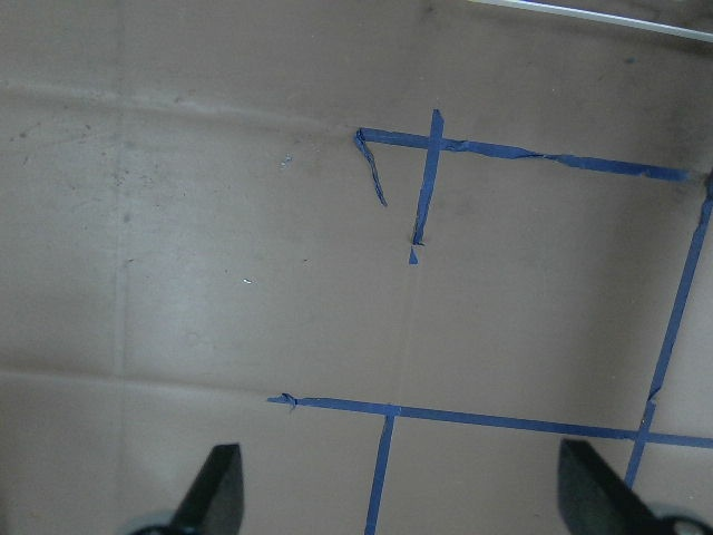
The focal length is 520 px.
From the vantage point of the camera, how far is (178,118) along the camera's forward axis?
1.353 feet

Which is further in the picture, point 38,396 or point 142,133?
point 38,396

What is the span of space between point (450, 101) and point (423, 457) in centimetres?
31.9

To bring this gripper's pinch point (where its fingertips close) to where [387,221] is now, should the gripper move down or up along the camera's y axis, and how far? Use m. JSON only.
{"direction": "up", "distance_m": 0.096}

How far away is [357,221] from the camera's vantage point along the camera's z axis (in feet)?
1.42

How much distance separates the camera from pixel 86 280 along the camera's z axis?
1.449 feet

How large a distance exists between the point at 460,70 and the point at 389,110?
63mm

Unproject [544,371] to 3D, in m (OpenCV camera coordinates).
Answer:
(0.168, 0.094, 0.469)

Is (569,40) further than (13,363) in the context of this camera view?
No

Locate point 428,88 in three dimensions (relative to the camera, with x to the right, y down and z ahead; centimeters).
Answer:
(5.5, -14.2, 41.0)

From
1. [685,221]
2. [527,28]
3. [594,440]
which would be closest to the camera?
[527,28]

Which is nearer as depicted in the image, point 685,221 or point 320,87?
point 320,87

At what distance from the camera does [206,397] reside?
1.539 feet

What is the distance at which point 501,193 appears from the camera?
1.413 ft

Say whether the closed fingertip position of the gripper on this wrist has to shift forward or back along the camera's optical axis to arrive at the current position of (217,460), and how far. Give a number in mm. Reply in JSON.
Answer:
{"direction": "back", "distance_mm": 26}

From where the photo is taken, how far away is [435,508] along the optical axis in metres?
0.50

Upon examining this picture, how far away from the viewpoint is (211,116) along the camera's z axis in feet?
1.35

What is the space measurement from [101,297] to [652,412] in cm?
50.7

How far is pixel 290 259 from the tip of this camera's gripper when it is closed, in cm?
29.6

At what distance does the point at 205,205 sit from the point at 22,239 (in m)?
0.16

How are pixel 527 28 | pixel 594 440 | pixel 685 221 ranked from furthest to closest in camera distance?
pixel 594 440 → pixel 685 221 → pixel 527 28

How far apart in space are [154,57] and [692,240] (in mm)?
468

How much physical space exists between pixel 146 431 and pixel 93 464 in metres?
0.06

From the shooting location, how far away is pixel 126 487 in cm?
49.0

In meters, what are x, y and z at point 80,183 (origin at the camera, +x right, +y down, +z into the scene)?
(-0.227, -0.069, 0.423)

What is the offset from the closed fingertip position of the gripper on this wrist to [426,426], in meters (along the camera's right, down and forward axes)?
(0.050, 0.089, 0.320)

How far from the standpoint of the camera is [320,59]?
404mm
